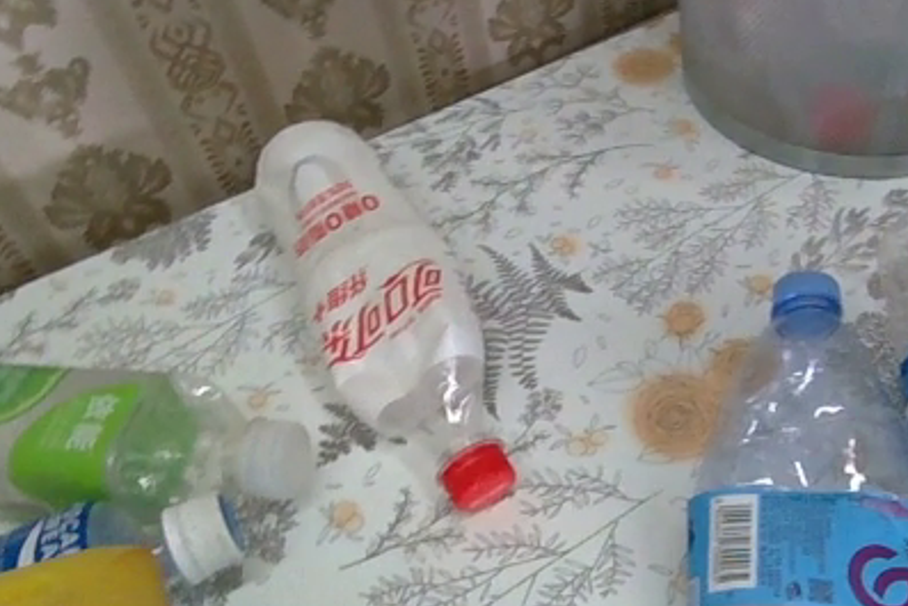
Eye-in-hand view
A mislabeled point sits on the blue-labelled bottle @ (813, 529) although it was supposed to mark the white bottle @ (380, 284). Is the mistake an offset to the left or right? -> Right
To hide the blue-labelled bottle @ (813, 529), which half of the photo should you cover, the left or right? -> Right
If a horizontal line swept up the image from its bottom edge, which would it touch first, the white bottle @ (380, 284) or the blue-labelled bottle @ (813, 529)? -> The blue-labelled bottle
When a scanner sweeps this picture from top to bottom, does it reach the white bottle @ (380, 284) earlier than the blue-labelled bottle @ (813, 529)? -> Yes
